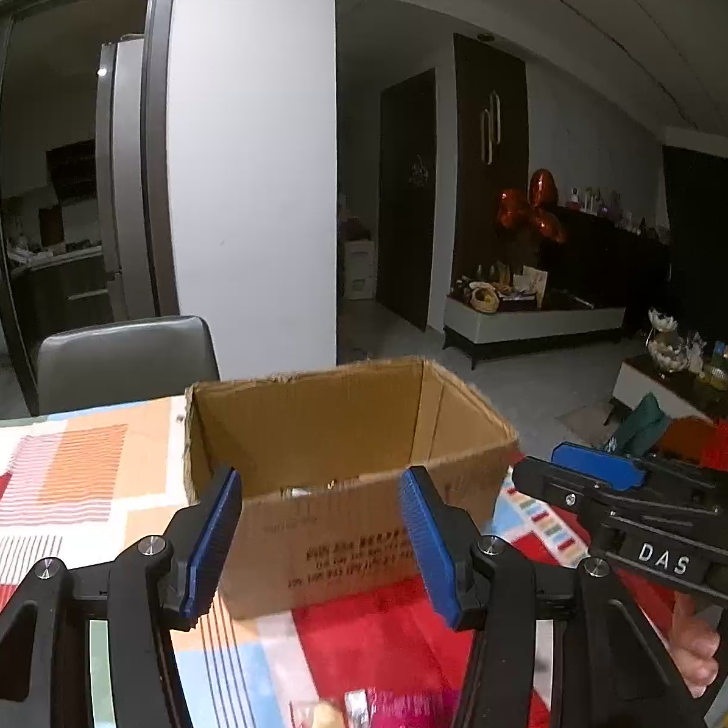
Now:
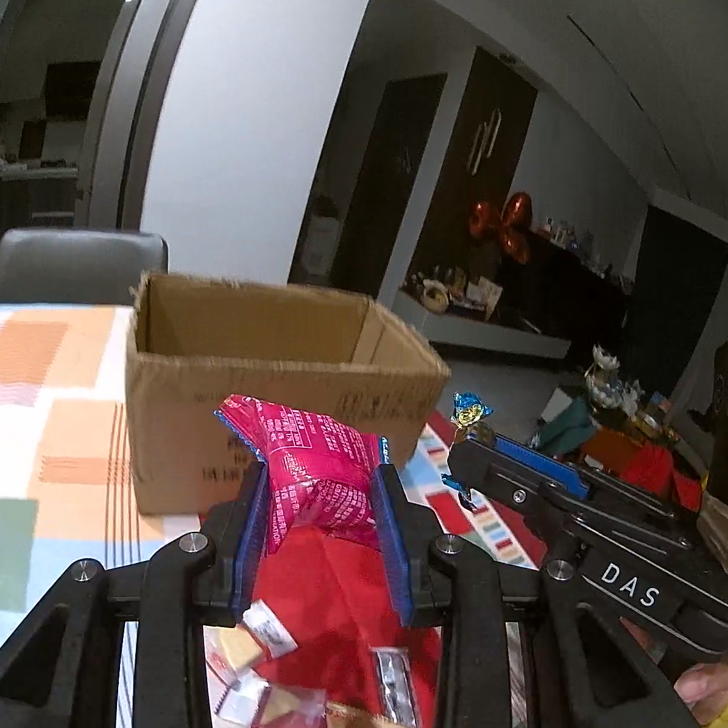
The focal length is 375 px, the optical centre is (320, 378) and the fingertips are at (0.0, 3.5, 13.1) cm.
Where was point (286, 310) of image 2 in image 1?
[341, 391]
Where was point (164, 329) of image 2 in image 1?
[222, 438]
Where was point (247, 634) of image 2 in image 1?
[341, 718]
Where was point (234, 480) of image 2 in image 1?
[319, 581]
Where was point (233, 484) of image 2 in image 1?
[318, 584]
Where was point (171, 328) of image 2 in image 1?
[229, 435]
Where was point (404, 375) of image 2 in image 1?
[472, 456]
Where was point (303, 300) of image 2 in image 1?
[357, 376]
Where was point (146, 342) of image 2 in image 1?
[206, 456]
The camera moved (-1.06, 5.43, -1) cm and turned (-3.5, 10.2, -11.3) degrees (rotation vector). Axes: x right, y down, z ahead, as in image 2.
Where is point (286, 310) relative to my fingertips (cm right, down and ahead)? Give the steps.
Same point in image 1: (341, 391)
Lens distortion: small
Without the rotation = (341, 391) rotated by (3.5, -10.2, 11.3) degrees = (274, 365)
Parallax in y = 365 - 310 = 55 px
Pixels from centre = 365 - 378 = -13 px
Depth = (focal length * move down - pixels from centre * move ahead) / parallax = (375 * 5.43 - (-13) * (-1)) / 55 = (2036.25 - 13) / 55 = 2023.25 / 55 = 36.8 cm
Right of the camera ~ -3.5 cm
Down from the camera ~ -6.8 cm
Offset = (right, down, depth) - fingertips = (-3.5, -6.8, 36.8) - (0.0, 3.5, 13.1) = (-3.5, -10.3, 23.7) cm
Would the fingertips close on that exact spot? no
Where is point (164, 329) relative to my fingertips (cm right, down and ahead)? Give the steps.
Same point in image 1: (222, 438)
Lens distortion: too large to triangulate
Estimated depth ~ 32.9 cm
Right of the camera ~ -14.7 cm
Down from the camera ~ -4.7 cm
Offset = (right, down, depth) - fingertips = (-14.7, -4.7, 32.9) - (0.0, 3.5, 13.1) = (-14.7, -8.2, 19.8) cm
Would the fingertips close on that exact spot? no
